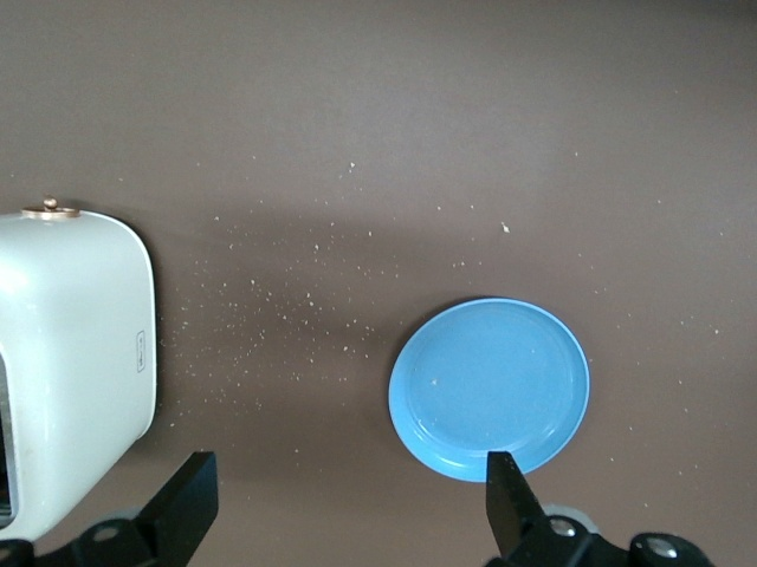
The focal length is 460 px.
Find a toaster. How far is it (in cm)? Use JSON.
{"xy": [77, 289], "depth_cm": 31.3}
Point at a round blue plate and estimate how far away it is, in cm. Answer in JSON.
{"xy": [490, 377], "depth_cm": 46.4}
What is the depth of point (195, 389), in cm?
46.2
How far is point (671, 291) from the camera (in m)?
0.45
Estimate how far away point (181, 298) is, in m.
0.44
